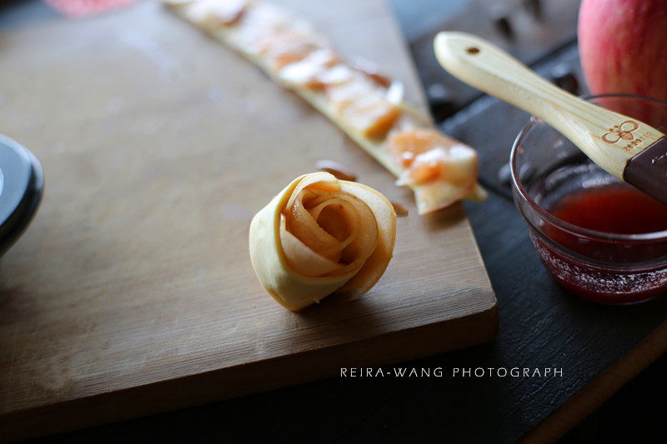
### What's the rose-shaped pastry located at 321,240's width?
5.5 cm

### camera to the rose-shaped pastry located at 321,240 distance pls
32.7 cm

